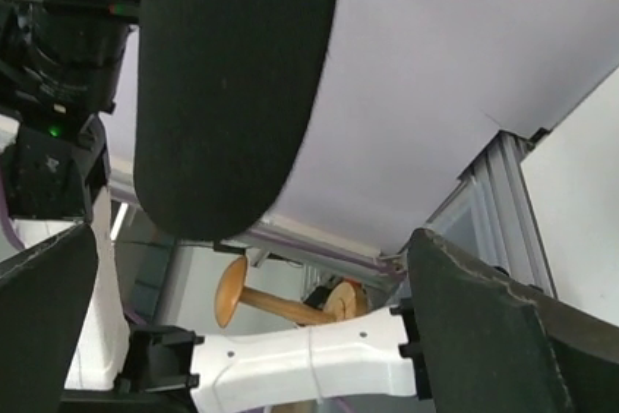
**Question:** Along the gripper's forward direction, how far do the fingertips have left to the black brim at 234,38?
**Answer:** 1.0 cm

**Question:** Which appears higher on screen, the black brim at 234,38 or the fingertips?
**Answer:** the black brim at 234,38

